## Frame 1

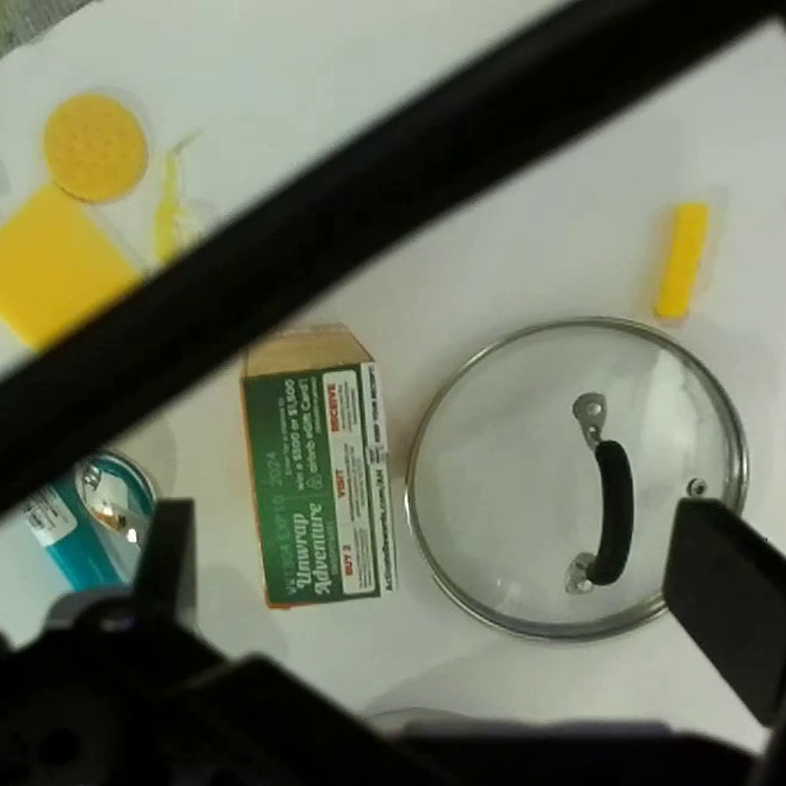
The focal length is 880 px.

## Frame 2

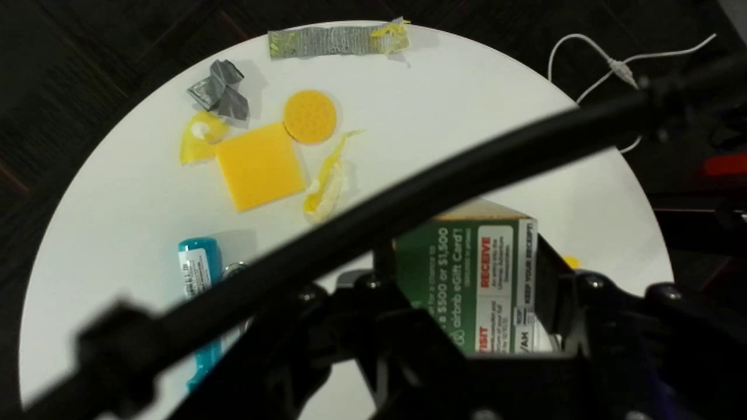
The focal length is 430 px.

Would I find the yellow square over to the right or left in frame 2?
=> left
